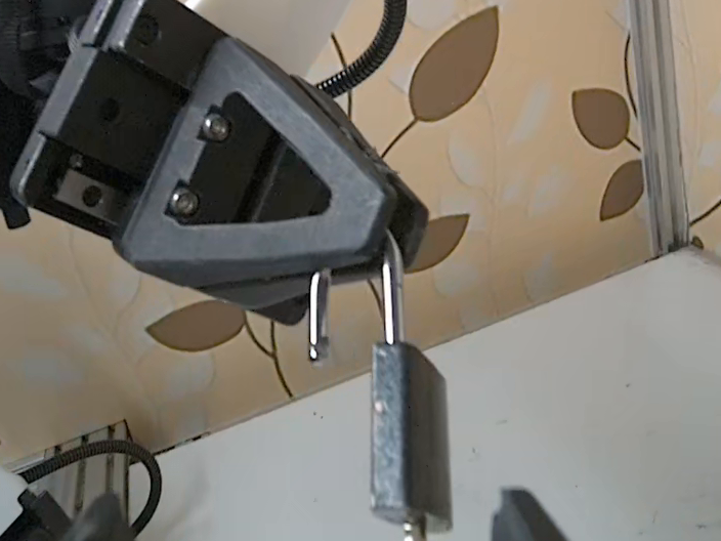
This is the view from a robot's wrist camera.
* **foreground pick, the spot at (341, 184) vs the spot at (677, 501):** The spot at (341, 184).
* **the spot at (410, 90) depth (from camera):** 79 centimeters.
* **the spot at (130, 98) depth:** 19 centimeters.
